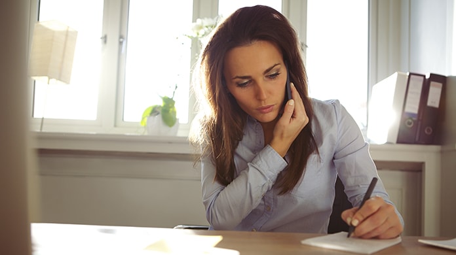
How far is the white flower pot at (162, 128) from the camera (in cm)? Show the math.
Endpoints: (146, 124), (179, 126)
True size ≈ 15.2 cm
Apparent size = √((179 − 146)² + (126 − 124)²) = 33 px
Focal length ≈ 460 px
Depth = focal length × true size ÷ apparent size = 460 × 15.2 ÷ 33 = 211.9 cm
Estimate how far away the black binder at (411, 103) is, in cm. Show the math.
Endpoints: (416, 73), (405, 143)
True size ≈ 29.9 cm
Apparent size = √((416 − 405)² + (143 − 73)²) = 71 px
Depth = focal length × true size ÷ apparent size = 460 × 29.9 ÷ 71 = 193.7 cm
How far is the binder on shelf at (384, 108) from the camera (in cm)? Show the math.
Endpoints: (392, 74), (380, 144)
True size ≈ 30.8 cm
Apparent size = √((392 − 380)² + (144 − 74)²) = 71 px
Depth = focal length × true size ÷ apparent size = 460 × 30.8 ÷ 71 = 199.5 cm
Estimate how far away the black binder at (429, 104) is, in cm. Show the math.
Endpoints: (436, 74), (427, 144)
True size ≈ 29.9 cm
Apparent size = √((436 − 427)² + (144 − 74)²) = 71 px
Depth = focal length × true size ÷ apparent size = 460 × 29.9 ÷ 71 = 193.7 cm
